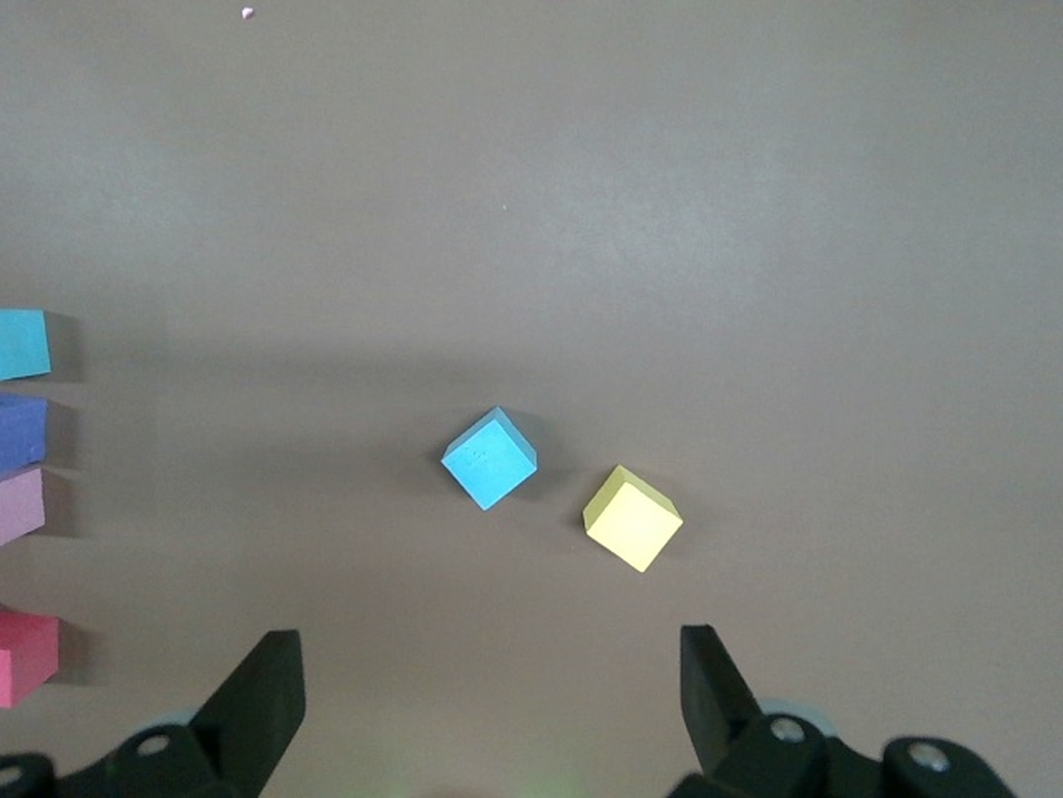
(1) width of the blue cube at pixel column 492, row 458?
[A] 11.5 centimeters
[B] 4.0 centimeters
[C] 2.3 centimeters
[D] 6.8 centimeters
Solution: [D] 6.8 centimeters
(2) How far from the camera would you say the blue cube at pixel column 492, row 458 is?
[A] 20.4 centimeters
[B] 91.8 centimeters
[C] 55.6 centimeters
[D] 33.6 centimeters
Solution: [C] 55.6 centimeters
(3) Quick one: depth of the teal block at pixel column 24, row 336?
[A] 57.0 centimeters
[B] 483.7 centimeters
[C] 237.2 centimeters
[D] 116.3 centimeters
Solution: [A] 57.0 centimeters
